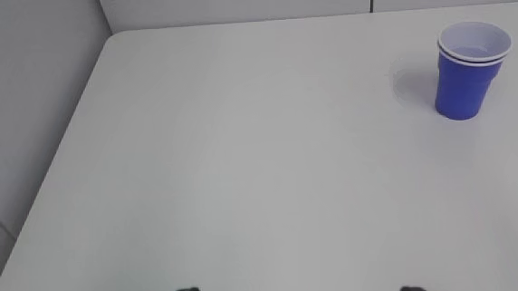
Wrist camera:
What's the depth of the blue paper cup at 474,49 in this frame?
49.8 cm

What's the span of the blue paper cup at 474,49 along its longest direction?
10.1 cm

